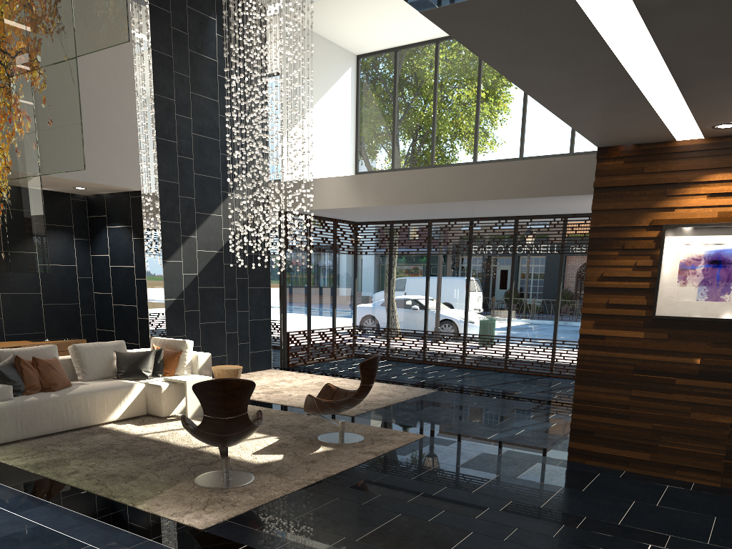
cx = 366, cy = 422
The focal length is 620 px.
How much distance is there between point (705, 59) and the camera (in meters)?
3.18

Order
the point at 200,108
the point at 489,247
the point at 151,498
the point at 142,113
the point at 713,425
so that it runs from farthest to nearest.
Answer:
the point at 489,247
the point at 200,108
the point at 142,113
the point at 713,425
the point at 151,498

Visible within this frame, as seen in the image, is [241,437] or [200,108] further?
[200,108]

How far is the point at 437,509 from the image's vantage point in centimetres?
460

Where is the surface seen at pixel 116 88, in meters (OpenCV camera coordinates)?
(-3.26, -4.36, 8.05)

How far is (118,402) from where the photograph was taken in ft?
22.9

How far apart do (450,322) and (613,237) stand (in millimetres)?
6749

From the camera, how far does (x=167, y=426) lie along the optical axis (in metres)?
6.90

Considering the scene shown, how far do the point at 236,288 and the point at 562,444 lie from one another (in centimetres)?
622

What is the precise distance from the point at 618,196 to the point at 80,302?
7736 mm

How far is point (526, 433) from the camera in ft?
22.8

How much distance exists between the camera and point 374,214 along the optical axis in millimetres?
11222

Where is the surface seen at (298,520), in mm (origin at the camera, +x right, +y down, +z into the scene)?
(-476, 687, 4342)

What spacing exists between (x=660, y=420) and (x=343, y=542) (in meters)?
3.18

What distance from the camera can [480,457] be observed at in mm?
5986

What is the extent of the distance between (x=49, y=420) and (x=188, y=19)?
6.29m

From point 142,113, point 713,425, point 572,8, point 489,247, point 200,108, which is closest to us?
point 572,8

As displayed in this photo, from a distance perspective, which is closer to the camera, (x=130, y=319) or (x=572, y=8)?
(x=572, y=8)

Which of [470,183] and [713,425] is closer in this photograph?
[713,425]

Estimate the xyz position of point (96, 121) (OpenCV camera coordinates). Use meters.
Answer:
(-3.45, -3.86, 7.89)

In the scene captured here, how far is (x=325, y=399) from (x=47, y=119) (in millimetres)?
3733

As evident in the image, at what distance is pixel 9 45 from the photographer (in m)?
3.61

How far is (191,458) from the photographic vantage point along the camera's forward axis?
5.72 meters
